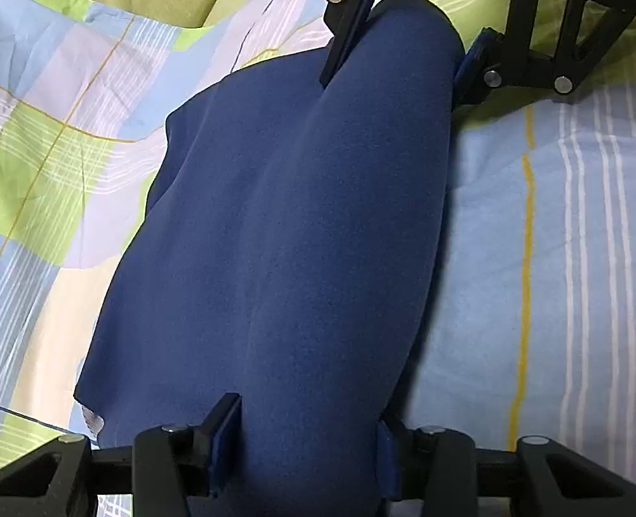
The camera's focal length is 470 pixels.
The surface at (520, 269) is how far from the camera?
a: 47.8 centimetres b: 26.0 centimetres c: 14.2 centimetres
c
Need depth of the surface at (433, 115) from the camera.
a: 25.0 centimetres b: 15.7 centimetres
b
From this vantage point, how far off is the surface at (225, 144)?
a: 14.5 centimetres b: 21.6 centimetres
b
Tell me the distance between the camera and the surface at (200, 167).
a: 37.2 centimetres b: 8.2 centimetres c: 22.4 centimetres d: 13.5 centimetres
c
